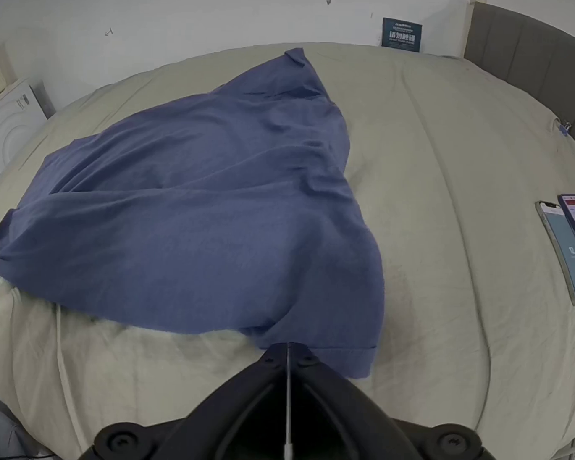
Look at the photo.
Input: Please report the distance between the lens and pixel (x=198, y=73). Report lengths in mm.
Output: roughly 522 mm
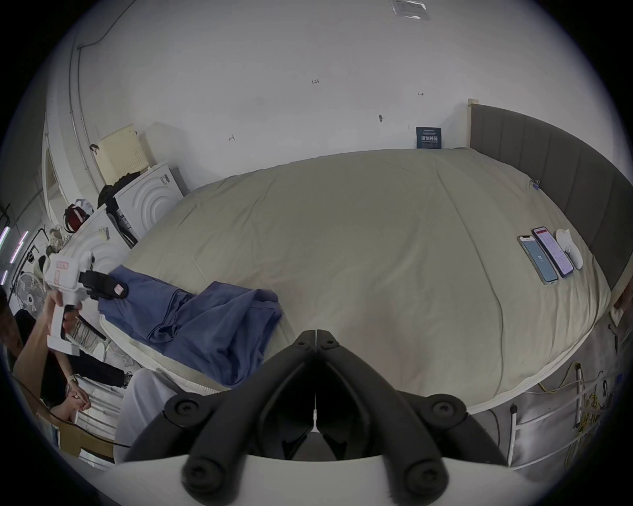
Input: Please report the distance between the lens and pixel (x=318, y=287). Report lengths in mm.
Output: roughly 326 mm
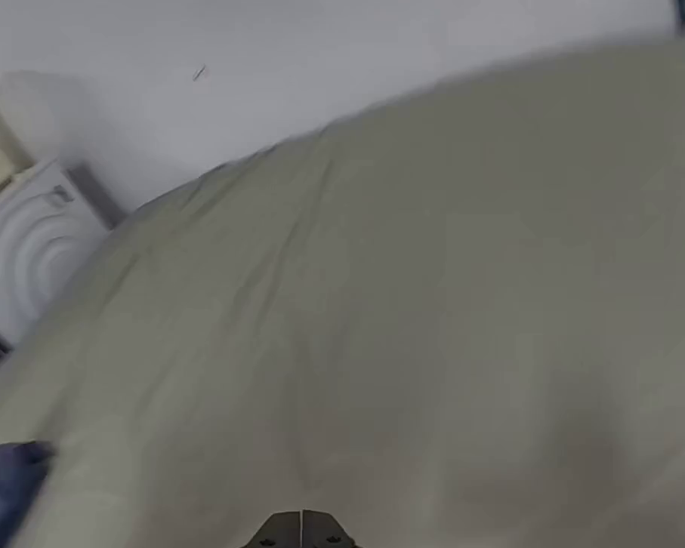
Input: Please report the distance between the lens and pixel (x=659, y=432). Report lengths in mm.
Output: roughly 196 mm
